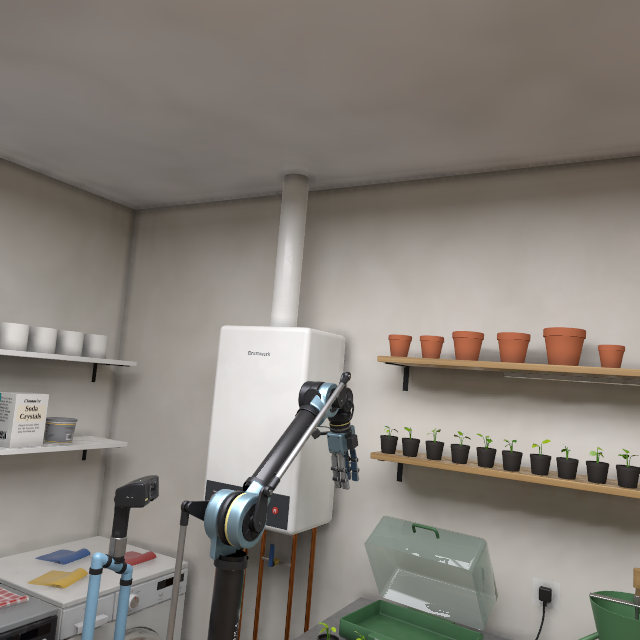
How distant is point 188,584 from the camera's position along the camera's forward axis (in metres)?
2.464

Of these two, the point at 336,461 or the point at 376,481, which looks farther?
the point at 376,481

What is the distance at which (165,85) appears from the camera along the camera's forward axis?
64.06 inches

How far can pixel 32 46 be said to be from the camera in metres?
1.481

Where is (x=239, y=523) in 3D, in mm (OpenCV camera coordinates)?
(-173, 437, 1254)

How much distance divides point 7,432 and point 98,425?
1.995 feet

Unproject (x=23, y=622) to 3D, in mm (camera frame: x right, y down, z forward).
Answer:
(-899, 917, 1769)

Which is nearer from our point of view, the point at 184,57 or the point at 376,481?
the point at 184,57

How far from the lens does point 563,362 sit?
67.22 inches

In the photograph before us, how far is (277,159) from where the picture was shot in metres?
2.106

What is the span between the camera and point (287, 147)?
78.36 inches

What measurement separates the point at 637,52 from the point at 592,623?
155.2 cm

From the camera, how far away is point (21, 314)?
241.7 centimetres

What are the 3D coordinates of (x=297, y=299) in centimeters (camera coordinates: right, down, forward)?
(-8.5, -7.8, 221.1)

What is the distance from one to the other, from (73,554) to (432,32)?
89.18 inches

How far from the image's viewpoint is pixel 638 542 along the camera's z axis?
1690 mm

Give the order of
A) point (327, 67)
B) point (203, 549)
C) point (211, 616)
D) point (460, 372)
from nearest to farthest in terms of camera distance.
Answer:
point (211, 616) < point (327, 67) < point (460, 372) < point (203, 549)

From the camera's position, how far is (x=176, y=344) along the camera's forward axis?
267.9 cm

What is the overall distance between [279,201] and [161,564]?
1.577 metres

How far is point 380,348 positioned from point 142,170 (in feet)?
3.892

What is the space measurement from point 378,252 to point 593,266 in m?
0.753

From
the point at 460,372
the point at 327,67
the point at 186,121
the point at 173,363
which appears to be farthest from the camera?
the point at 173,363
